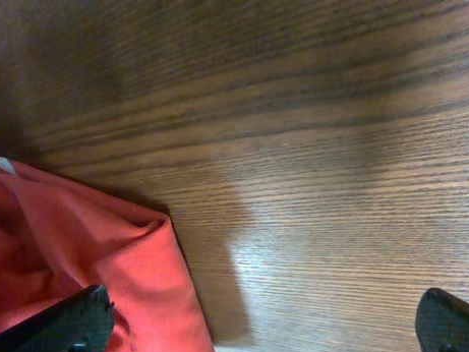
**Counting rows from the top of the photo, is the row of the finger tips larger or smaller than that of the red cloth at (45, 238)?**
Larger.

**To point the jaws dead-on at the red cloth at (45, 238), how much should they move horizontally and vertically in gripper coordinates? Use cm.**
12.6 cm left, 3.6 cm down.

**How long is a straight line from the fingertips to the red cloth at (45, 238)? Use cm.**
15.5 cm.

